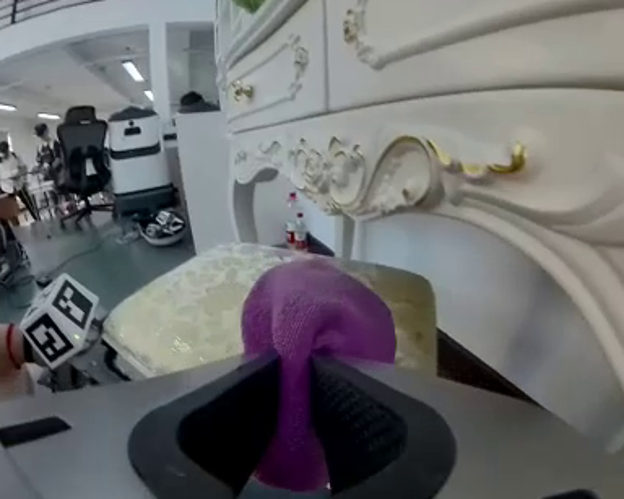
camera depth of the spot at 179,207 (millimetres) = 2268
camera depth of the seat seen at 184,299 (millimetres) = 252
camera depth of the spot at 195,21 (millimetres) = 2170
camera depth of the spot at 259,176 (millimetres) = 402
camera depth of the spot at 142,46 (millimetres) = 2334
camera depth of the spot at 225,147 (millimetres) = 1063
